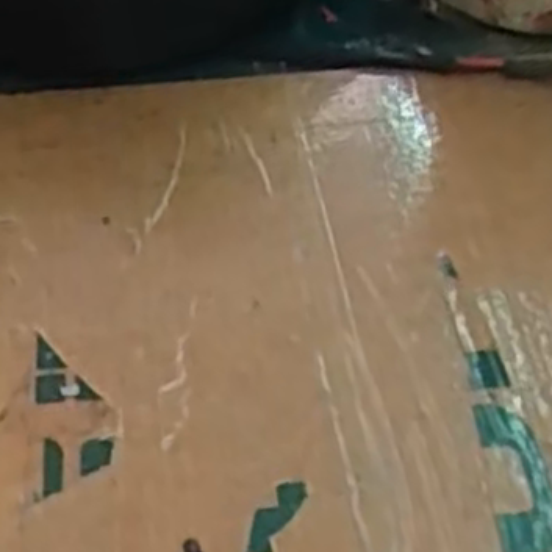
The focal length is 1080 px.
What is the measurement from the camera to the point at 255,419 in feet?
0.805

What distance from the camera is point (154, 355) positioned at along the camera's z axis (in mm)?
254

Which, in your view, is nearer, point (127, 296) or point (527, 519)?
point (527, 519)

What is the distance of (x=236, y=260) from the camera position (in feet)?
0.898

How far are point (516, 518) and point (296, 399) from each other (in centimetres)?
5.1

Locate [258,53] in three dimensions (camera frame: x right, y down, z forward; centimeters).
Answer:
(-0.5, -6.8, 32.7)

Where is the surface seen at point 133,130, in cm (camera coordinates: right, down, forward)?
(-4.1, -4.2, 30.6)

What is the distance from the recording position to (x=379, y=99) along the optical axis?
31.3 cm

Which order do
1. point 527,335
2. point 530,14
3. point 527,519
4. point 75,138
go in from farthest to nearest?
point 530,14
point 75,138
point 527,335
point 527,519

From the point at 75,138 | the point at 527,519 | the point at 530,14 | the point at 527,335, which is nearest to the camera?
the point at 527,519

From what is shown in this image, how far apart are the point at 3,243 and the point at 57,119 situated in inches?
1.98

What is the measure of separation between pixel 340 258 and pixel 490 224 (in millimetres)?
41

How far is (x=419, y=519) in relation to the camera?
231 millimetres

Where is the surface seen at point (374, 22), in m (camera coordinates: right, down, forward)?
(0.032, -0.082, 0.349)

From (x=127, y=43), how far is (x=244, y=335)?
107 millimetres

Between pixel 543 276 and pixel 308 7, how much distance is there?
4.82 inches

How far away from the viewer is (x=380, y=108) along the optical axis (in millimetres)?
310

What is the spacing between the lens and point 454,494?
0.773ft

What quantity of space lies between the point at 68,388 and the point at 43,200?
62 mm

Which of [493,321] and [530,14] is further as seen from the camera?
[530,14]

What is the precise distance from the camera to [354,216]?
283mm

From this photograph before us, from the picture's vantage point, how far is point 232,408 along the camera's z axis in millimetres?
247
